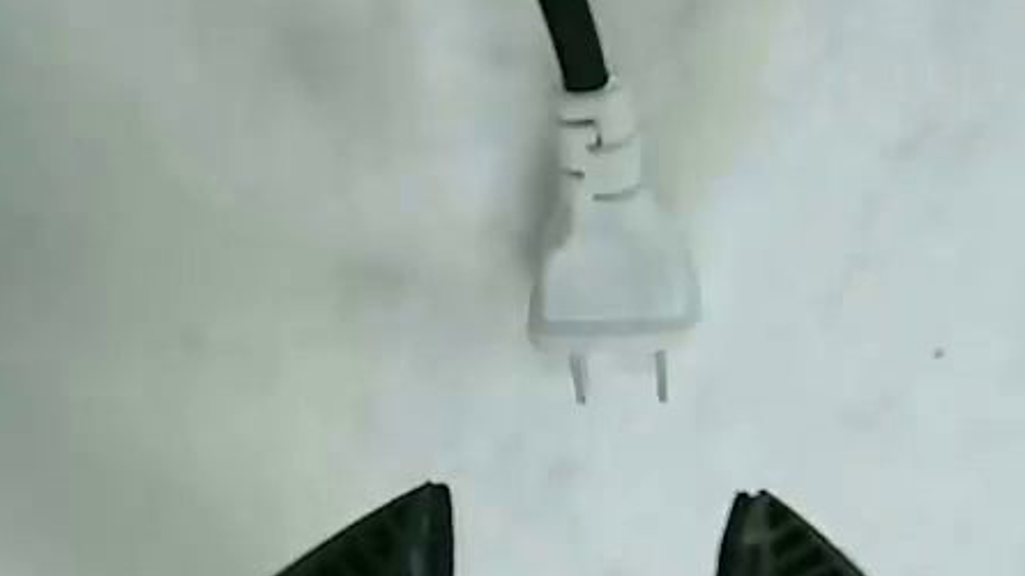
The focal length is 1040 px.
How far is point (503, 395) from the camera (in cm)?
16.5
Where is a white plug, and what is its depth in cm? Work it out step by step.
Location: (616, 286)
Edge pixels: (542, 240), (685, 240)
Apparent size = 685 - 542 = 143 px
True size ≈ 1.9 cm
Distance from the camera = focal length · true size / apparent size = 1040 · 1.9 / 143 = 13.8 cm
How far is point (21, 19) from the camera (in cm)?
13.0
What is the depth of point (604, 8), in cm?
12.2
